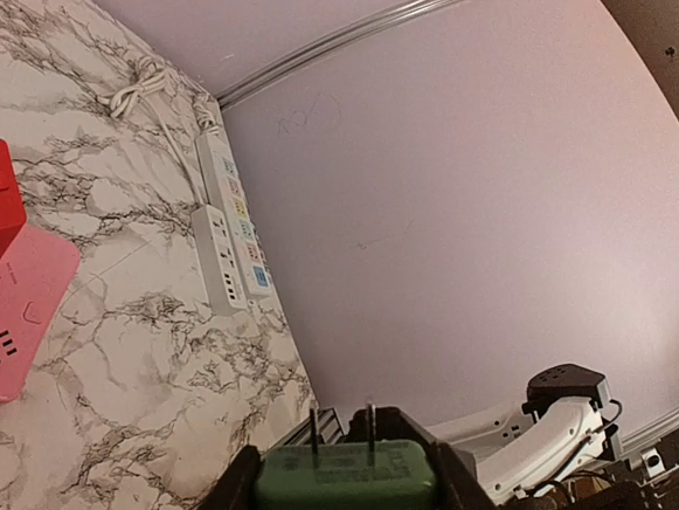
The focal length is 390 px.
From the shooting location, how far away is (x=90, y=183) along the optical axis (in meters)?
0.37

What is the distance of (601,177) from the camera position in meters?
0.65

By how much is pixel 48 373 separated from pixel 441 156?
0.71m

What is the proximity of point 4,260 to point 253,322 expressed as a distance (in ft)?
1.39

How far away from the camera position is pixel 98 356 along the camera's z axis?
29.9 centimetres

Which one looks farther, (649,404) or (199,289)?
(649,404)

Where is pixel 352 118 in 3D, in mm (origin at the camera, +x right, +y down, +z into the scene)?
(26, -284, 793)

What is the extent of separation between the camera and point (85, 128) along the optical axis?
0.38m

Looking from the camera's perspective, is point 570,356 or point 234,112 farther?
point 234,112

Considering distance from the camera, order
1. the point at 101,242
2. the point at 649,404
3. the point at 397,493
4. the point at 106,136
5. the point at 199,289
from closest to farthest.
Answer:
the point at 397,493
the point at 101,242
the point at 106,136
the point at 199,289
the point at 649,404

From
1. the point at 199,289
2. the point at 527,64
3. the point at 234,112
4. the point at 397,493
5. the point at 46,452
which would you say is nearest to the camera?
the point at 397,493

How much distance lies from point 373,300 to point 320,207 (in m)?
0.21

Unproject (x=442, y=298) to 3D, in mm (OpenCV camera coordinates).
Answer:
(191, 81, 714)

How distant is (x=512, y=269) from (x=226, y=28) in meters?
0.72

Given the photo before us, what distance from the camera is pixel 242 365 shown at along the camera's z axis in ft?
1.71

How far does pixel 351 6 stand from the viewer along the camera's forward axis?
729mm

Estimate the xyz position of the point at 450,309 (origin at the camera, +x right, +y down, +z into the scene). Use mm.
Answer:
(205, 100, 708)

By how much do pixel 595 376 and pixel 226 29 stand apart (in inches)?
31.95

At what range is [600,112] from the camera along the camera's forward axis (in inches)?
26.03

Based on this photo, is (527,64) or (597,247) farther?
(527,64)

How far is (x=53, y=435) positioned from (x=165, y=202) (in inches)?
13.72

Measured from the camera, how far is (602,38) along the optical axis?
2.184 feet

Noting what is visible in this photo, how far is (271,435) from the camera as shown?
50.8 centimetres
